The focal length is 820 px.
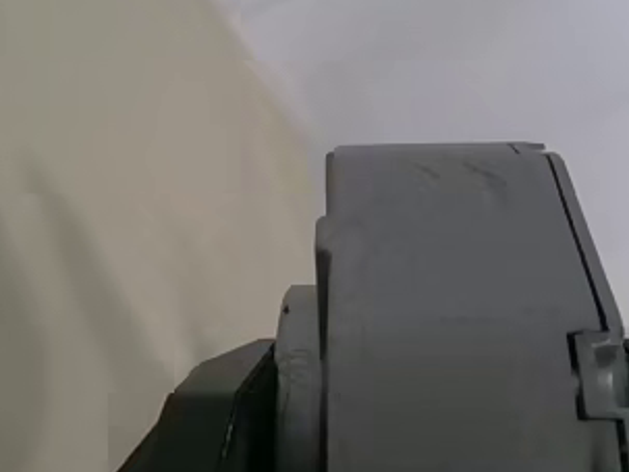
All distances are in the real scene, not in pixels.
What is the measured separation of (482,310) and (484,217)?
0.054ft

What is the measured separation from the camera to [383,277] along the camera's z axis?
0.297 feet

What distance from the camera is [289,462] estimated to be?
0.261 ft

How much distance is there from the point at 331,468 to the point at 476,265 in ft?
0.101

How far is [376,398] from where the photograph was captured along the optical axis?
7.8 centimetres

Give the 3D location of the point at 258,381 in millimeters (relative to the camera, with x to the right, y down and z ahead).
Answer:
(-6, 15, 86)

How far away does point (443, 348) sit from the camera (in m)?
0.082

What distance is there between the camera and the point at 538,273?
9.0 cm

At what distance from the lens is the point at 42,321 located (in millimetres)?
229

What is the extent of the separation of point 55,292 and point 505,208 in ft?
0.573

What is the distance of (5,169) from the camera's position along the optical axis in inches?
9.69

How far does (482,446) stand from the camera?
0.074 m

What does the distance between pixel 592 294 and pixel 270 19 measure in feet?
1.891

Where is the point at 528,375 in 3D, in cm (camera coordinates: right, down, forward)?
(2.1, 1.4, 7.9)

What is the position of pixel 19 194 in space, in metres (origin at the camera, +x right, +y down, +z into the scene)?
(-0.086, -0.012, 0.248)

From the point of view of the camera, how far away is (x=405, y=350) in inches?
3.22
